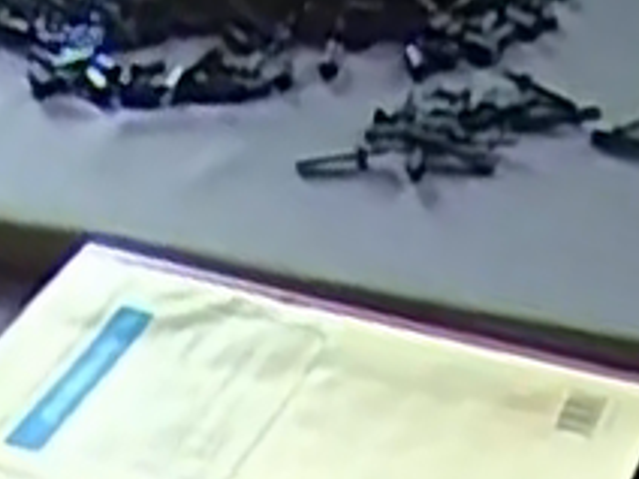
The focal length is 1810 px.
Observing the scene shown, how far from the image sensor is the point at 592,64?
2.716 feet

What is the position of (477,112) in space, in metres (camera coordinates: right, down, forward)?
(0.062, -0.050, 0.740)

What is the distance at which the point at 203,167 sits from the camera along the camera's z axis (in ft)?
2.398

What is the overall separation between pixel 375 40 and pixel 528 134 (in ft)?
0.361

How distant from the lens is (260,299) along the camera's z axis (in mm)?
625

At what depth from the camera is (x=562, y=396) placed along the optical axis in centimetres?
58.1

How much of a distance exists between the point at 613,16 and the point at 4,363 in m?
0.380

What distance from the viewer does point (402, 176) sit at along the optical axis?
0.701 metres

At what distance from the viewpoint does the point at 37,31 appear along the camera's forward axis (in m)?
0.831

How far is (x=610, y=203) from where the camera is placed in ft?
2.461

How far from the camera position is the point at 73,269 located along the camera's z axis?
2.080ft

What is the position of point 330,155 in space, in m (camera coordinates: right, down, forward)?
(0.004, -0.033, 0.718)

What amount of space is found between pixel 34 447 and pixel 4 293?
125 millimetres

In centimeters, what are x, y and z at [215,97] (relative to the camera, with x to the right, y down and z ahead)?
(-4.3, -5.8, 75.3)

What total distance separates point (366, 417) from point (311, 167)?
169 mm

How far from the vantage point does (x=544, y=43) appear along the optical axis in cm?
83.6

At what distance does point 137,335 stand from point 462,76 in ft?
0.777
